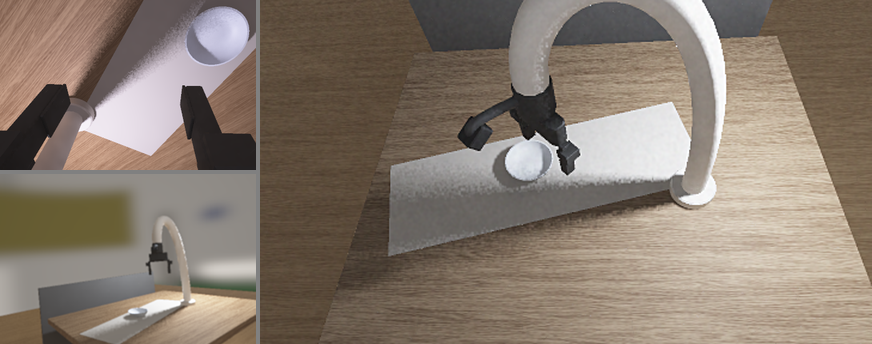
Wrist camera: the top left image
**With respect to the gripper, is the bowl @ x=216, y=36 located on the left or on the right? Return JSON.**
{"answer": "right"}

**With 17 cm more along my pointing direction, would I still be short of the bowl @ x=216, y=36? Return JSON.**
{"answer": true}

